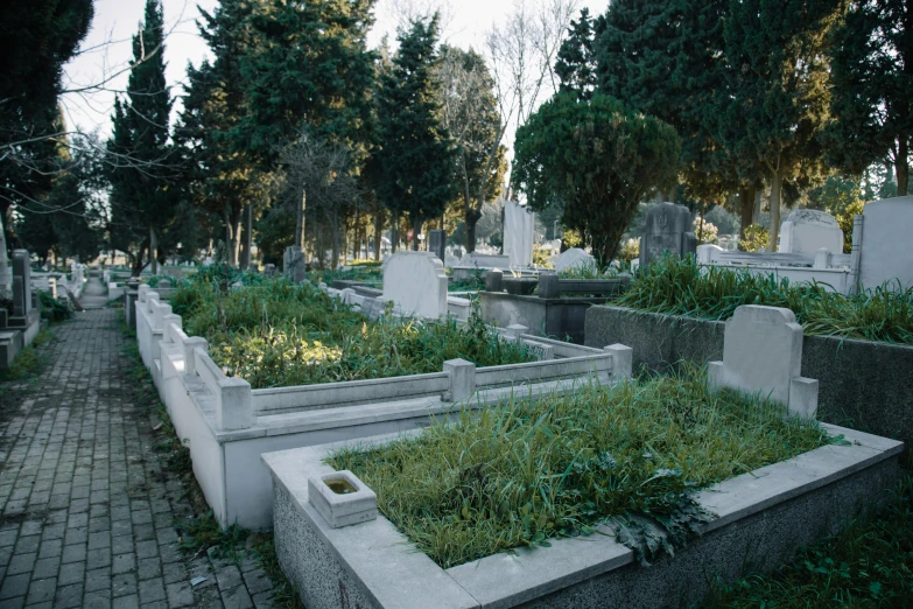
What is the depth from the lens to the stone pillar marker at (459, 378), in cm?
452.7
